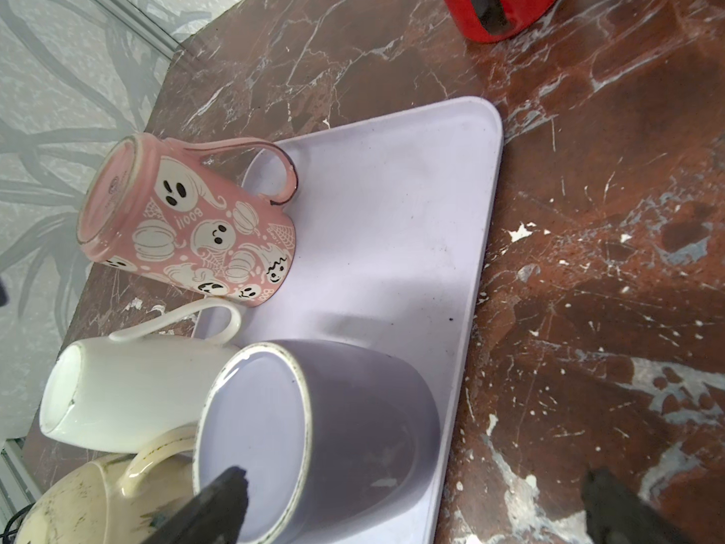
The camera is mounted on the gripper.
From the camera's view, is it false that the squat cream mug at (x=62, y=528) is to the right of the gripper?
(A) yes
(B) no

(A)

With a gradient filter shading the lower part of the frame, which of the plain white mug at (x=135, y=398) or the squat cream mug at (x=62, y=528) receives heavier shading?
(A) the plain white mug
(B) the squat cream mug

(B)

